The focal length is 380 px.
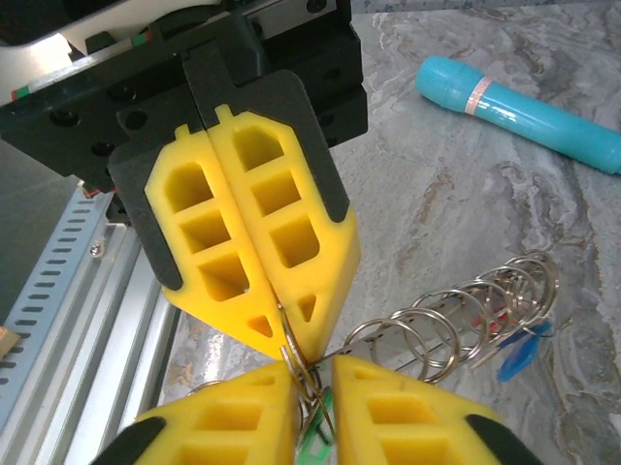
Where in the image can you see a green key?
[317, 449]

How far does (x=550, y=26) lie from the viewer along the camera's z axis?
479mm

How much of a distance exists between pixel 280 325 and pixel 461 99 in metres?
0.354

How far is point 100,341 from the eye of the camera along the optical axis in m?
0.280

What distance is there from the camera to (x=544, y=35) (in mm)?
470

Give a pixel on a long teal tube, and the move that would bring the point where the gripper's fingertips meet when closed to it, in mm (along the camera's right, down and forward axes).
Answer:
(519,108), offset (191, -151, 254)

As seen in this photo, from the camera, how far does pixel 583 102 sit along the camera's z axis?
392 millimetres

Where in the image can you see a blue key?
(514,357)

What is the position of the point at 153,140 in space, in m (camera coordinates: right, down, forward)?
(-0.039, -0.023, 0.093)

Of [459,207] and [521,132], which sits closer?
[459,207]

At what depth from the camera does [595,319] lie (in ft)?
0.860

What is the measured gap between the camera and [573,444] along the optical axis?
0.221 m

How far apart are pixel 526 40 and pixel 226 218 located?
528 mm

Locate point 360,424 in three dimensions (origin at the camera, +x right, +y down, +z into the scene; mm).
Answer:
(8, 31, 61)

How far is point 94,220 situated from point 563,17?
609mm

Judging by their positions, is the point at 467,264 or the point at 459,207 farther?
the point at 459,207

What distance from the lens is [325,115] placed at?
0.136 m

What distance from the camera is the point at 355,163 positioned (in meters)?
0.366

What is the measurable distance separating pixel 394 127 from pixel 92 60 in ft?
1.088

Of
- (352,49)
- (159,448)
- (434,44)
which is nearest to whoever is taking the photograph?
(159,448)
